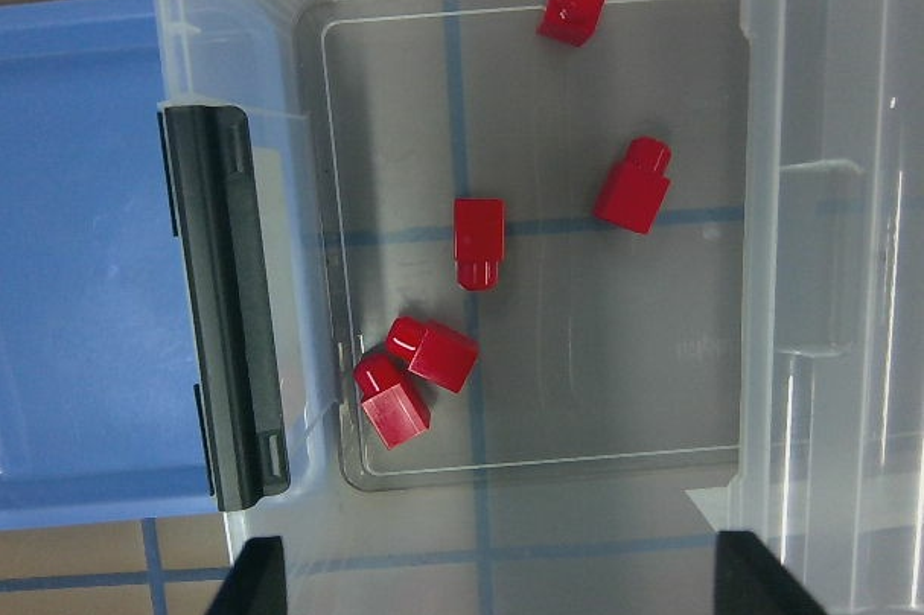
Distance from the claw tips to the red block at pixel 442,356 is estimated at 28 cm.
